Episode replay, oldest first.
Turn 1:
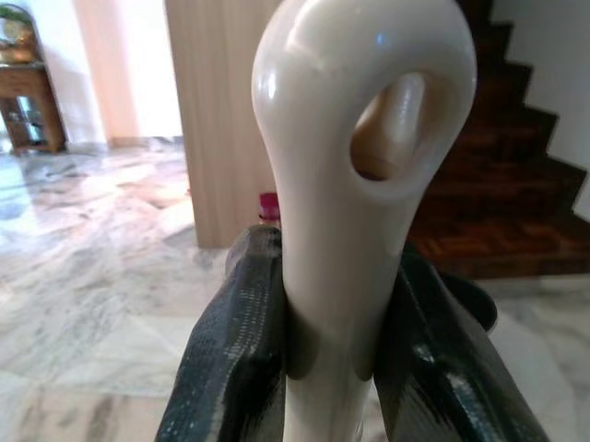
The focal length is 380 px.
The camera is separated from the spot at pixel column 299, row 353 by 7.3 cm.
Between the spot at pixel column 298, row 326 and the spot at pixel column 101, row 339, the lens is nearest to the spot at pixel column 298, row 326.
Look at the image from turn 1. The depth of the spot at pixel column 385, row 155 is 6.2 cm.
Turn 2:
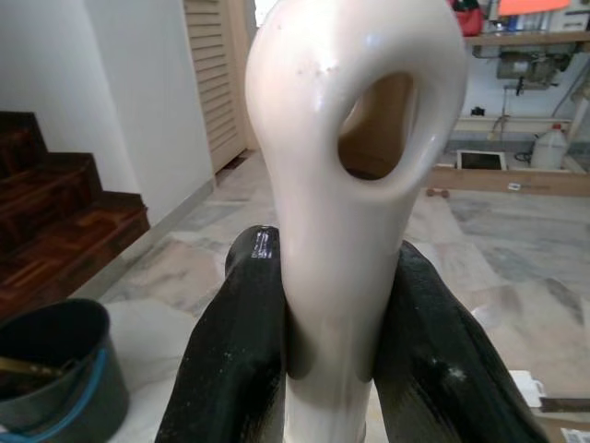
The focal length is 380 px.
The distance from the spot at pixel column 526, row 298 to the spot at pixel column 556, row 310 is 7.9 cm.
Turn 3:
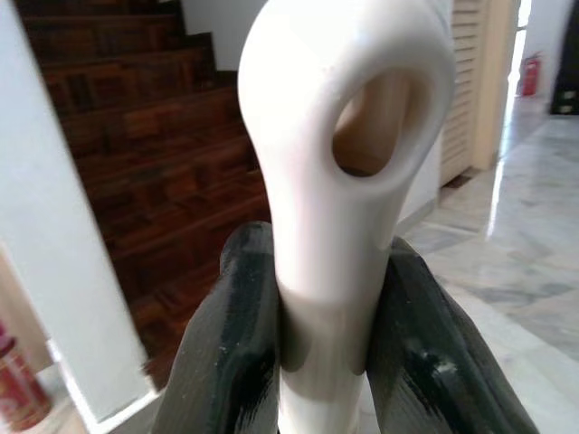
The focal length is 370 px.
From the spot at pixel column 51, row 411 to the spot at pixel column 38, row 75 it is 84.5 cm.
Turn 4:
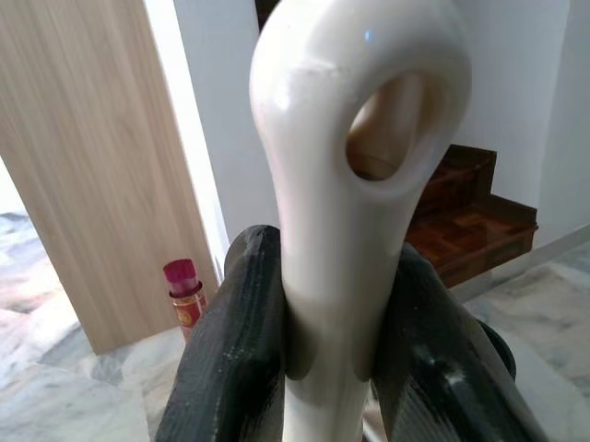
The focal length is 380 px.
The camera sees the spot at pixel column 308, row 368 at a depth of 7.4 cm.
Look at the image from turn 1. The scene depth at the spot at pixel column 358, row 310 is 6.4 cm.
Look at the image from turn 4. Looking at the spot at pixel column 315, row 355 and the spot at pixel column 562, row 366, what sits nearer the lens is the spot at pixel column 315, row 355.
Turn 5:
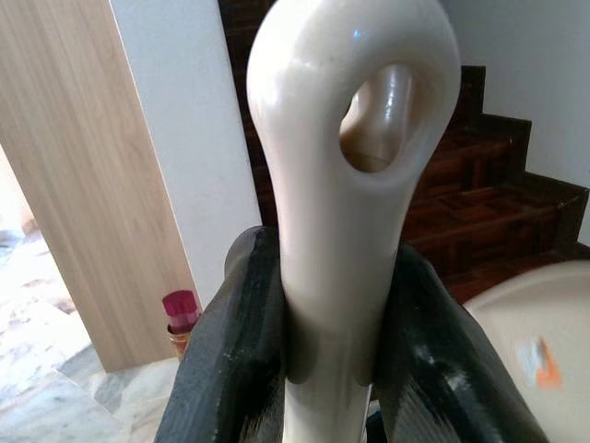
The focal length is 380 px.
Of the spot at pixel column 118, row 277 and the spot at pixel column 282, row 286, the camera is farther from the spot at pixel column 118, row 277.
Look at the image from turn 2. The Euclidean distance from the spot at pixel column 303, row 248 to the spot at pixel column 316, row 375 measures 3.0 cm.
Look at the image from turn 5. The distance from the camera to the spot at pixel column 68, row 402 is 110.5 cm.
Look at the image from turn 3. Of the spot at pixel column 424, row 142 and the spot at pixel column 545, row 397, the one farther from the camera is the spot at pixel column 545, row 397.
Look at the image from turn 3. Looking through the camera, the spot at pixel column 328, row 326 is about 6.7 cm away.
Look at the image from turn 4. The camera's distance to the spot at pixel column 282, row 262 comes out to 6.7 cm.
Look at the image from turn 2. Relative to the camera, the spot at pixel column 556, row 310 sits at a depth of 108.6 cm.
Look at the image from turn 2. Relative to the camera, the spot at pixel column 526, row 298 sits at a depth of 113.1 cm.
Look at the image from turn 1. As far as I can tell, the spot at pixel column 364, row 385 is 8.0 cm from the camera.
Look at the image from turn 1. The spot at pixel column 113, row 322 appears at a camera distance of 119.6 cm.
